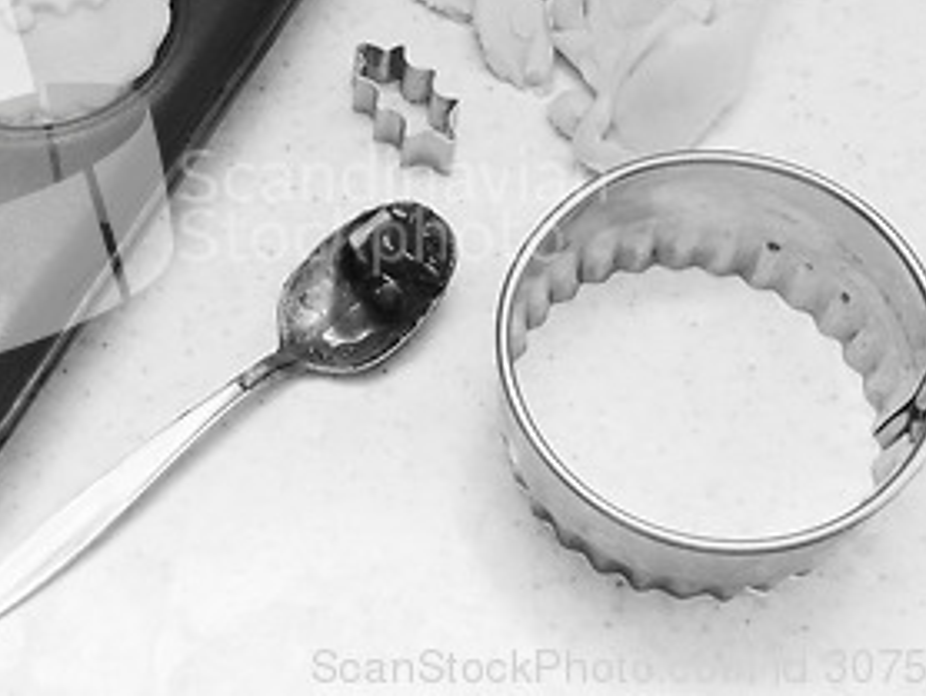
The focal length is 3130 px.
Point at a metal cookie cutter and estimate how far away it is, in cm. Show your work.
Pixel: (757, 251)
Edges: (554, 531), (861, 201)
Size in the image = √((861 - 554)² + (531 - 201)²) = 451 px
True size ≈ 8.9 cm
Distance = focal length × true size / size in the image = 3130 × 8.9 / 451 = 61.8 cm
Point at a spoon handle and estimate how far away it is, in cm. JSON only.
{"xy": [98, 507], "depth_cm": 61.9}
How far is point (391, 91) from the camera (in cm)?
67.3
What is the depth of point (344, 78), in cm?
67.7
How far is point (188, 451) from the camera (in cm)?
62.9
